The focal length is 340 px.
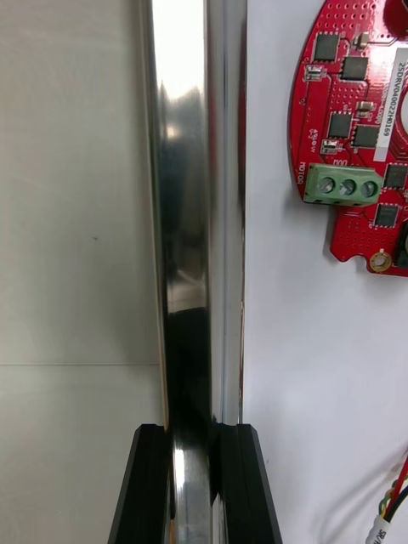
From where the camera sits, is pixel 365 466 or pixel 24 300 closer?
pixel 24 300

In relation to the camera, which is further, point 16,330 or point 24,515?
point 24,515

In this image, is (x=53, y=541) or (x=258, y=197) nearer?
(x=258, y=197)

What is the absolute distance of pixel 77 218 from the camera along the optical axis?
0.099 meters

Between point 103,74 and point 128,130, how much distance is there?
1.5cm

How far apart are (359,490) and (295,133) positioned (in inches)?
5.83

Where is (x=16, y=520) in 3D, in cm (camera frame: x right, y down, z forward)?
(-7.3, 10.0, 13.4)

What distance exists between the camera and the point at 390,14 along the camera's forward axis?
0.295ft

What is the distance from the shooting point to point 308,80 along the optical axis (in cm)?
9.7

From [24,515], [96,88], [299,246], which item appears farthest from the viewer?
[24,515]

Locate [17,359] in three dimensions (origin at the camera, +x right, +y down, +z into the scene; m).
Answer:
(-0.061, 0.030, 0.112)

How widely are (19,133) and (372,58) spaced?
102mm

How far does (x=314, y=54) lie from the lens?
0.312 feet

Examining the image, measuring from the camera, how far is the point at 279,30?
3.70 inches

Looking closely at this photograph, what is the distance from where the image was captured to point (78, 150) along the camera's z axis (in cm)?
9.3

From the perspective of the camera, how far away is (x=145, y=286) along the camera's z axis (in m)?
0.107

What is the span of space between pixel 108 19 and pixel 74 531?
185 millimetres

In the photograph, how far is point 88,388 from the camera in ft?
0.389

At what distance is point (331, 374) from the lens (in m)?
0.130

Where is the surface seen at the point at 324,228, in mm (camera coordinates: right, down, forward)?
(43, -15, 112)

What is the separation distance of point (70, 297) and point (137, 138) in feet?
0.174

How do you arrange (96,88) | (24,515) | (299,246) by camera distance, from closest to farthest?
(96,88)
(299,246)
(24,515)
